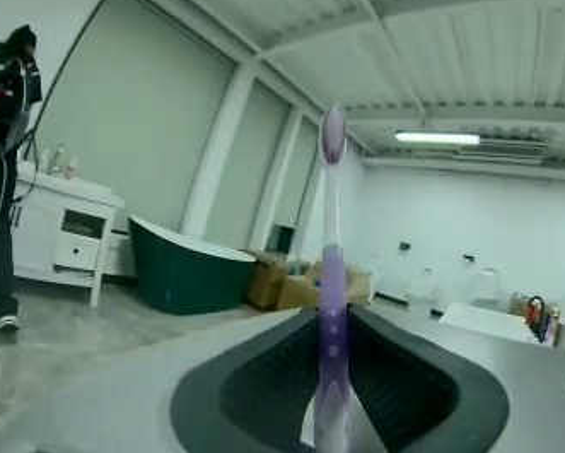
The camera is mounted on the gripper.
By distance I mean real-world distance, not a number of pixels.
The straight-line distance between the spot at column 110, row 84 and the spot at column 181, row 26 is 0.94 metres.
In this photo, of the spot at column 540, row 260 and the spot at column 181, row 26, the more distant one is the spot at column 540, row 260.
The distance from the camera to the spot at column 393, row 294 minus the distance to the spot at column 110, row 84 comes out to 2.39 metres.
Of the spot at column 453, row 236 and the spot at column 219, row 161, the more remote from the camera is the spot at column 453, row 236.
Relative to the camera, the spot at column 318, row 110 sits at a depth of 3.67 metres.
The distance from the spot at column 318, row 110 to the spot at column 540, row 260 is 4.17 metres.
